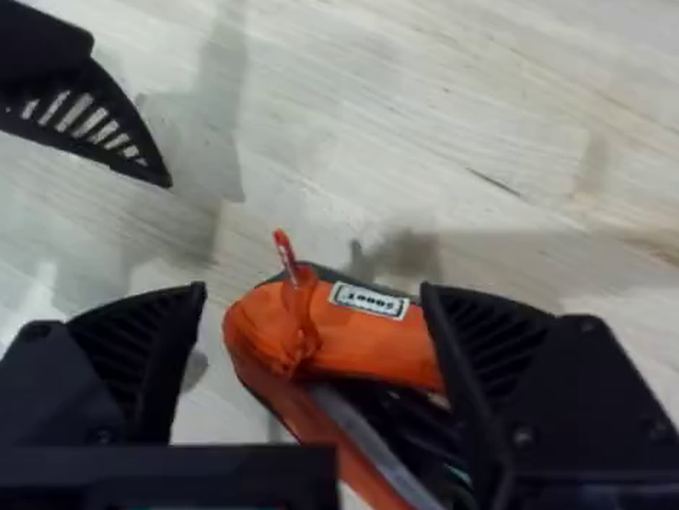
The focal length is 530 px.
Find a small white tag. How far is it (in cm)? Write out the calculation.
Pixel: (350, 296)
Endpoints: (331, 291), (405, 310)
Span in the image = √((405 - 331)² + (310 - 291)²) = 76 px
Physical span ≈ 3.6 cm
Distance = focal length · physical span / span in the image = 530 · 3.6 / 76 = 25.1 cm
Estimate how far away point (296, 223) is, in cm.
30.6
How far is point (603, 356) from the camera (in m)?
0.13
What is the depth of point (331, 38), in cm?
30.7
